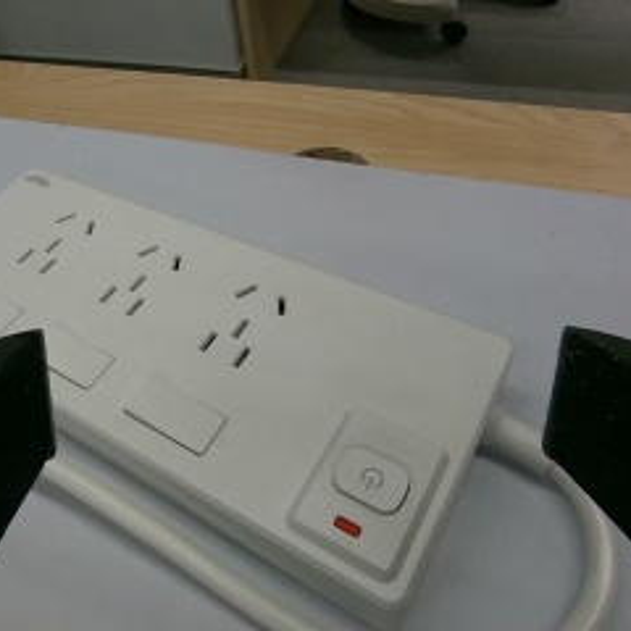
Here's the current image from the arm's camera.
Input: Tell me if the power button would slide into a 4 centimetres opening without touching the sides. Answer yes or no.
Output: yes
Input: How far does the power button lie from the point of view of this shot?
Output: around 14.5 centimetres
